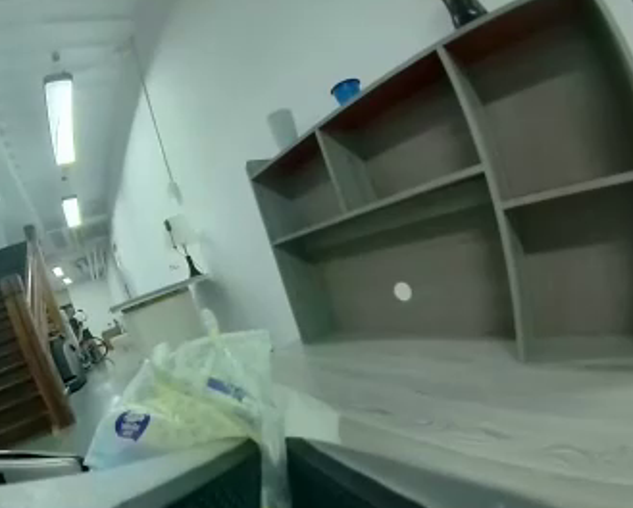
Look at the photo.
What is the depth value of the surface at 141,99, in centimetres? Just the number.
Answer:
179.4
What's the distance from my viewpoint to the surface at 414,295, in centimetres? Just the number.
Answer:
72.9
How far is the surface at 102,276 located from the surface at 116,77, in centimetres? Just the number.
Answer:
299.0
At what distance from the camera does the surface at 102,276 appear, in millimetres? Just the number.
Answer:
3717
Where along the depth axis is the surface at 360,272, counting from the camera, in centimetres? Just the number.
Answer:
83.7
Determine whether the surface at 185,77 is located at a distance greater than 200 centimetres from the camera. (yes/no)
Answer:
No
